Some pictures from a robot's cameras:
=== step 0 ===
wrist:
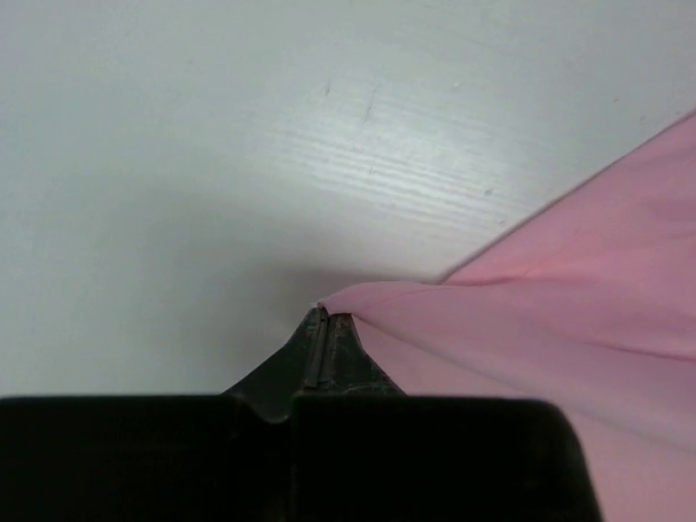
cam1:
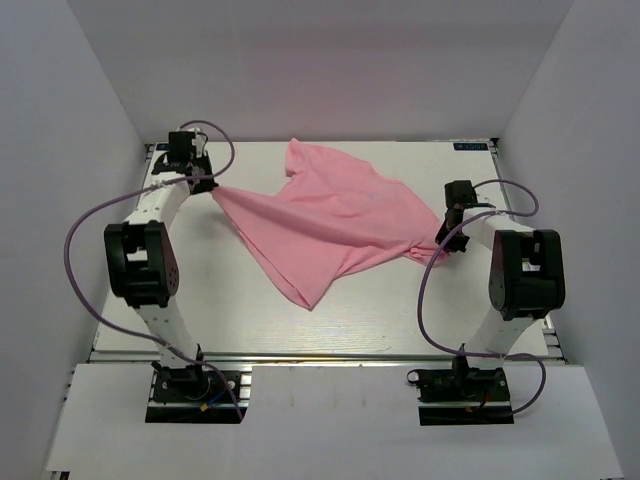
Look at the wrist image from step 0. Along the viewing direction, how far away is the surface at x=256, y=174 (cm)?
25.0 cm

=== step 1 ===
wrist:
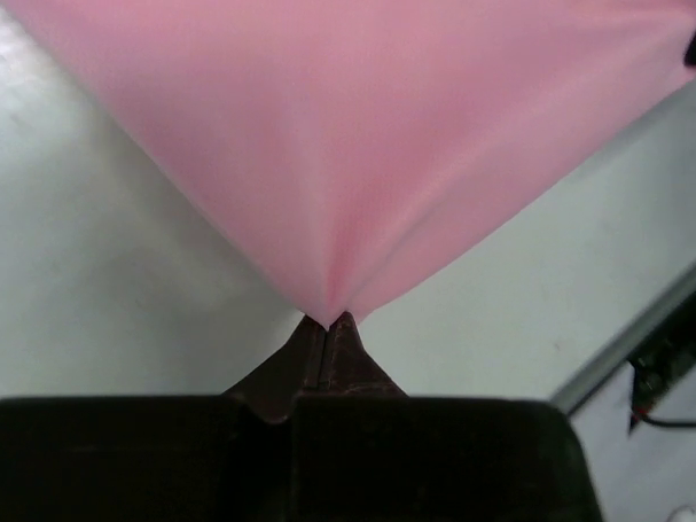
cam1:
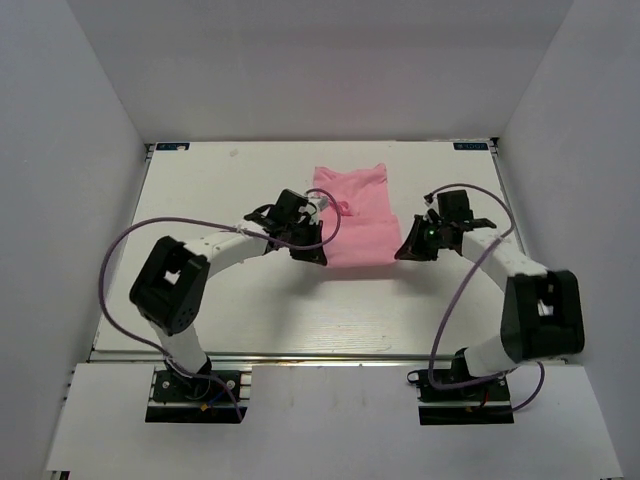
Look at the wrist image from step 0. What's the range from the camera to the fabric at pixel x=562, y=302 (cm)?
24.5 cm

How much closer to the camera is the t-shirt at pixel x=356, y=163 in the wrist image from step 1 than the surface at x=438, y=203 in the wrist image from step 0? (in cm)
8.6 cm

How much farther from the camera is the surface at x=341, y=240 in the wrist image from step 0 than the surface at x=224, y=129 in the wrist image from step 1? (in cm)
10.5 cm

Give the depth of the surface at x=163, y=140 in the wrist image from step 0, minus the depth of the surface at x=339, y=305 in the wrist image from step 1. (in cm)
10.6 cm

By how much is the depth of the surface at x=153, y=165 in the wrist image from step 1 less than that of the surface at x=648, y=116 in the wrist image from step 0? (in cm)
9.8 cm

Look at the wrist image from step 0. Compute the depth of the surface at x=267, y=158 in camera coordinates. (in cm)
24.9 cm

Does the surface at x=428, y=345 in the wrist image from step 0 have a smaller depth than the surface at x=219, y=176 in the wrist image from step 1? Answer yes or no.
No

